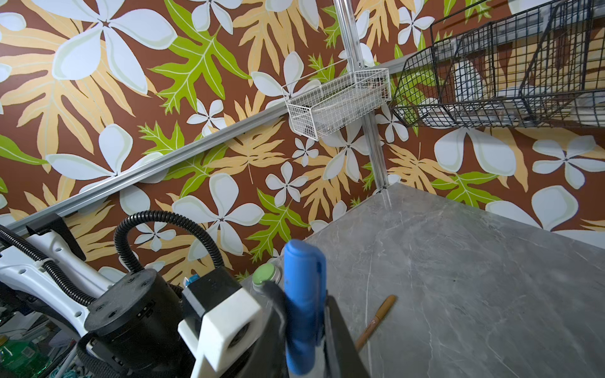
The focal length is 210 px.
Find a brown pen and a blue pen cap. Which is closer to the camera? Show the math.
Brown pen: at (377, 322), depth ≈ 42.0 cm
Blue pen cap: at (304, 304), depth ≈ 8.2 cm
Depths: 8.2 < 42.0
Closer to the camera: blue pen cap
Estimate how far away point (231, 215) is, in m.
0.68
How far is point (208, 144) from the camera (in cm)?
57.6
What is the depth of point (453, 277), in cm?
44.5
